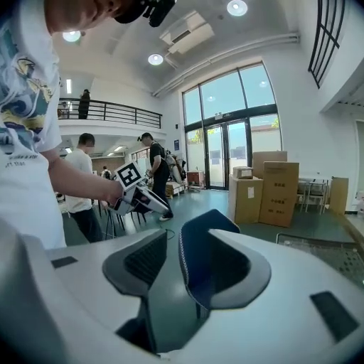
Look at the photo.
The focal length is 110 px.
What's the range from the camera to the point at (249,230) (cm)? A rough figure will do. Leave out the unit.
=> 151
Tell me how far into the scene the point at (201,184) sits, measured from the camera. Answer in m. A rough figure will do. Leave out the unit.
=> 4.17
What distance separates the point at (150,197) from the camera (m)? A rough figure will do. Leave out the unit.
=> 0.32
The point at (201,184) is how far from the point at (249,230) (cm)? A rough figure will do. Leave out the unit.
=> 277
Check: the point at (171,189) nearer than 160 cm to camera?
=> no
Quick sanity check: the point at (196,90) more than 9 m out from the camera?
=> no
